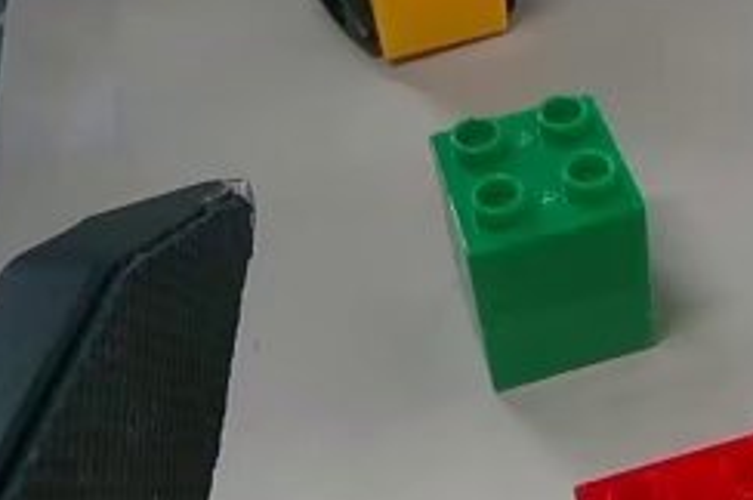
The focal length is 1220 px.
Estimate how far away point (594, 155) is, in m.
0.201
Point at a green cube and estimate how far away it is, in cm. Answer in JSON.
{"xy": [547, 211], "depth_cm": 19.8}
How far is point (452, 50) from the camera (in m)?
0.292
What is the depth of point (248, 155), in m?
0.270
